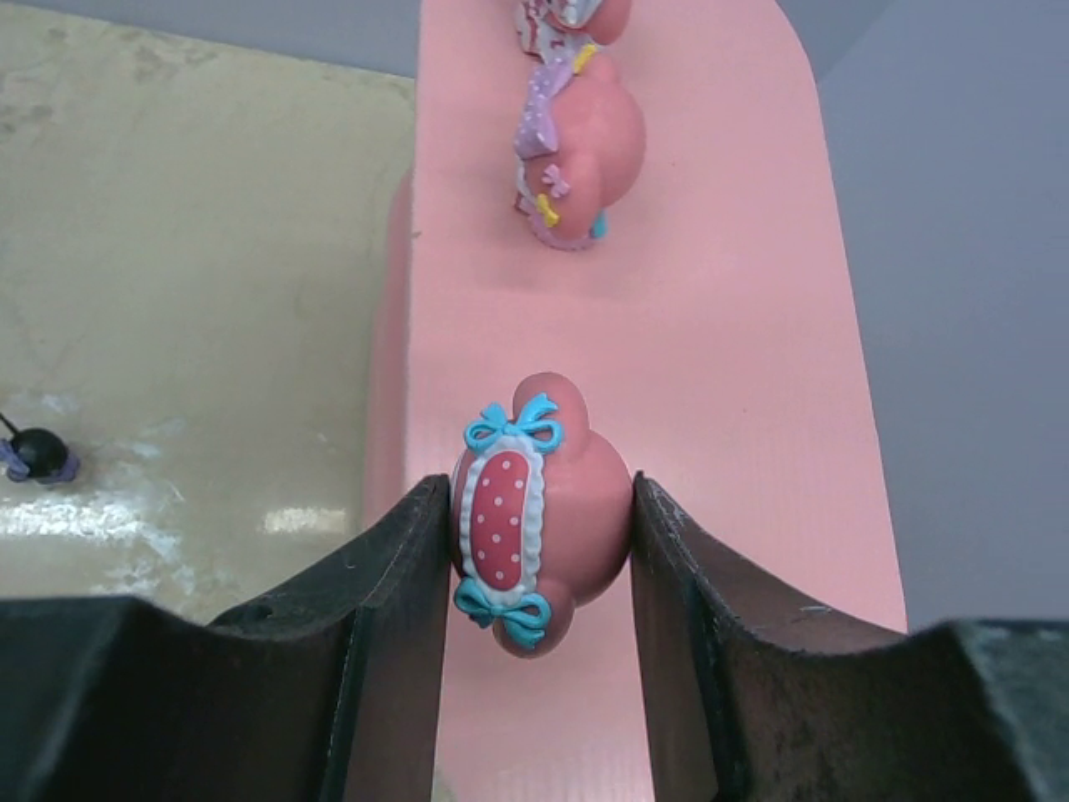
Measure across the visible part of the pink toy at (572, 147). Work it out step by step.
Real size ~ 3.9 cm
Endpoints: (516, 132), (640, 165)
Size in the image = sqrt((640 - 516)**2 + (165 - 132)**2) = 128 px
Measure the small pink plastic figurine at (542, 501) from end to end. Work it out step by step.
Real size ~ 5.4 cm
Endpoints: (542, 375), (542, 654)
Size in the image = 654 - 375 = 279 px
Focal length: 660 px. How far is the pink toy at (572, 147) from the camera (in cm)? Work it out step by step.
Distance from the camera = focal length * real size / size in the image = 660 * 3.9 / 128 = 20.1 cm
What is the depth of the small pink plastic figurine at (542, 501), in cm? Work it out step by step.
Distance from the camera = focal length * real size / size in the image = 660 * 5.4 / 279 = 12.8 cm
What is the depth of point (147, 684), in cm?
4.0
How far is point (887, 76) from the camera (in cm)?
60.7
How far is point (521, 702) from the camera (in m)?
0.191
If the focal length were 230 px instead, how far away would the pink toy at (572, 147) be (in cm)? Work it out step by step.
Distance from the camera = focal length * real size / size in the image = 230 * 3.9 / 128 = 7.0 cm
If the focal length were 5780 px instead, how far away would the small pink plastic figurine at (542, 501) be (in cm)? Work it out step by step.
Distance from the camera = focal length * real size / size in the image = 5780 * 5.4 / 279 = 111.9 cm
